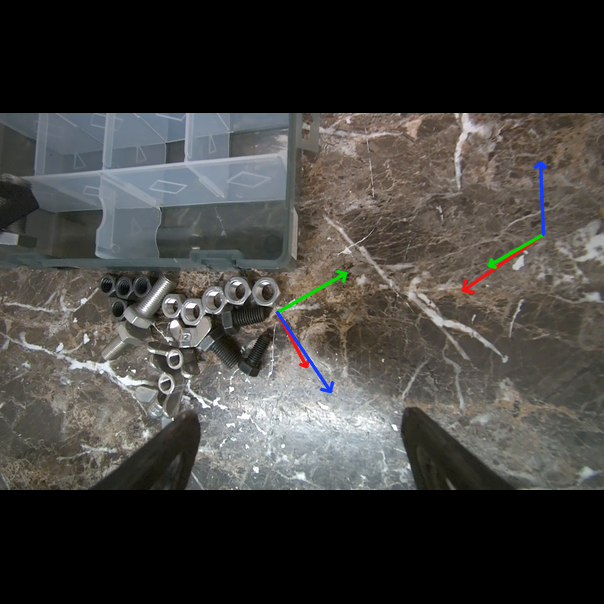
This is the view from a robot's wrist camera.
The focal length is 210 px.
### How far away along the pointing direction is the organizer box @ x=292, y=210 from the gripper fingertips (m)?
0.092 metres

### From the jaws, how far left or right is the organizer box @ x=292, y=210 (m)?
left by 0.005 metres

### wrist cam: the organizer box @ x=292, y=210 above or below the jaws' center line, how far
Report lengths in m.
up by 0.073 metres

